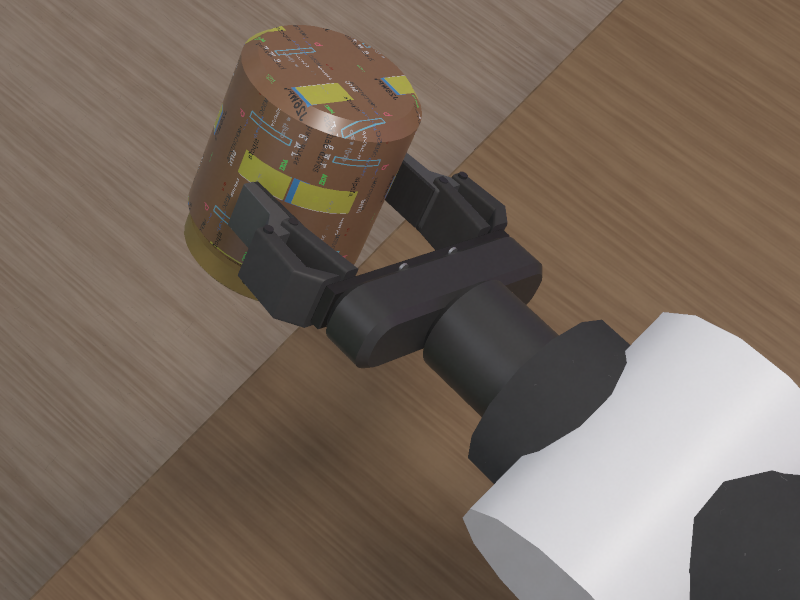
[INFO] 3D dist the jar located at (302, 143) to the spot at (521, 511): 193mm.
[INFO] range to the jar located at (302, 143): 720mm.
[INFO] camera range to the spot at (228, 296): 1820mm.
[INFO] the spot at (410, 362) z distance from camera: 973mm.
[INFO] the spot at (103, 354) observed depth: 1801mm.
